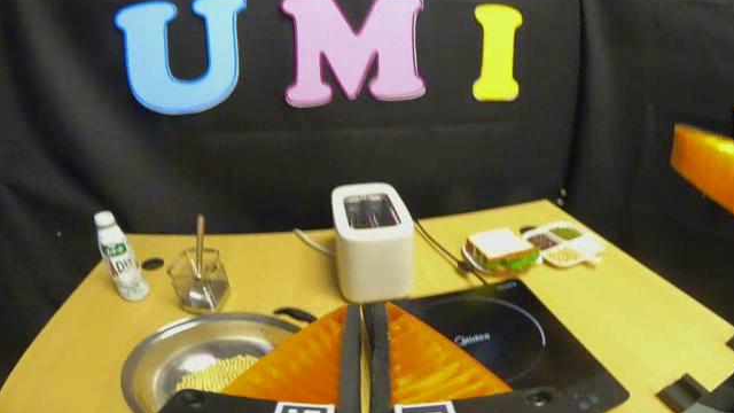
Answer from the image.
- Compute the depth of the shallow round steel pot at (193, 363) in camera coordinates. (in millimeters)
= 449
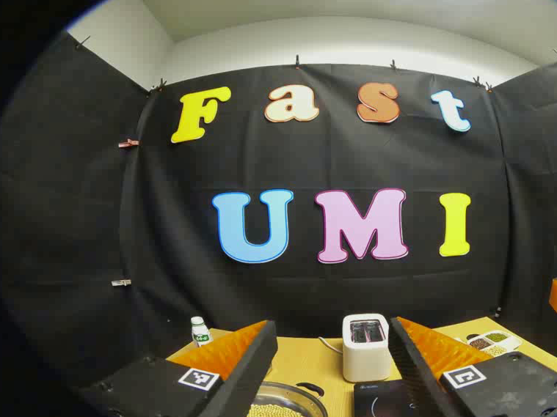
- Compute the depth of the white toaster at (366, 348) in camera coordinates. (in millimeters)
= 430
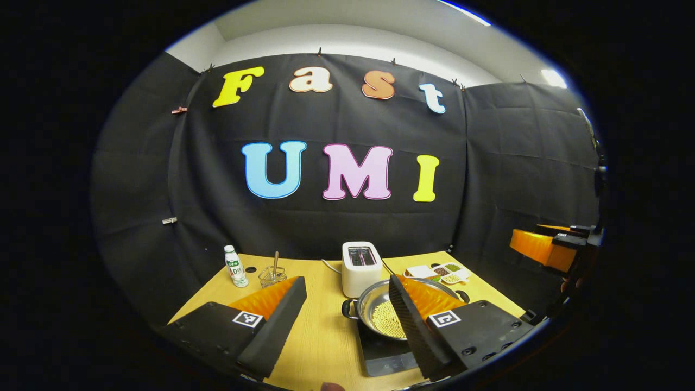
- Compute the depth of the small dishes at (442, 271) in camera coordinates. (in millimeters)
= 608
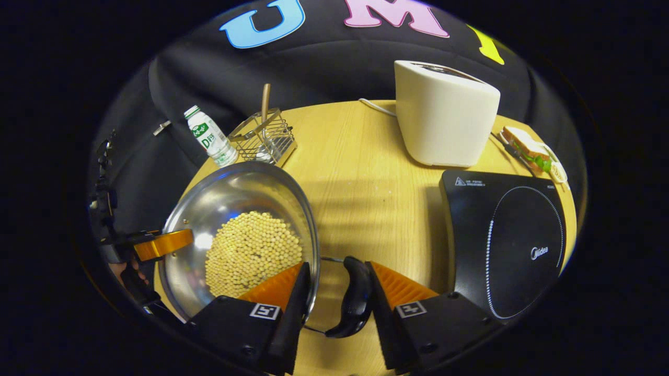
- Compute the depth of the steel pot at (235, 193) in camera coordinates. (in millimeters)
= 219
